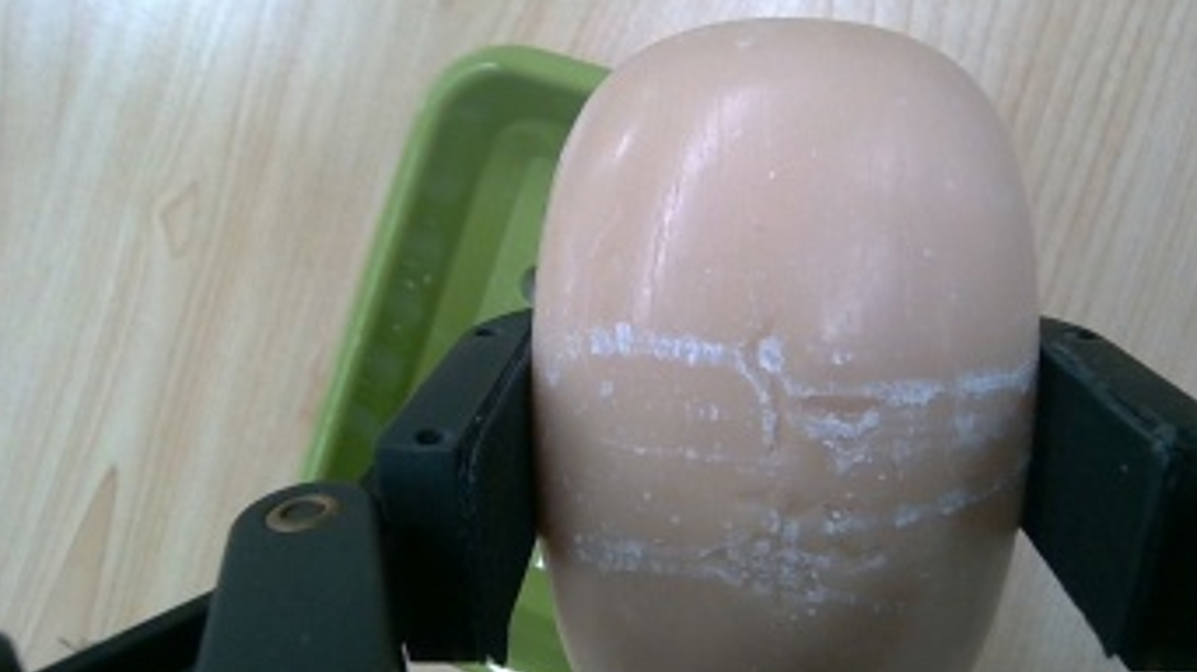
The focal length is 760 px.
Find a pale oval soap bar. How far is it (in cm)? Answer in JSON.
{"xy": [785, 327], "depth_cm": 6.8}
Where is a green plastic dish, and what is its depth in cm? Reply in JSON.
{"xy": [453, 260], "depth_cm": 18.1}
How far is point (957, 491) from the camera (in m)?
0.074
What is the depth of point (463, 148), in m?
0.172
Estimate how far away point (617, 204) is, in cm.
7.3
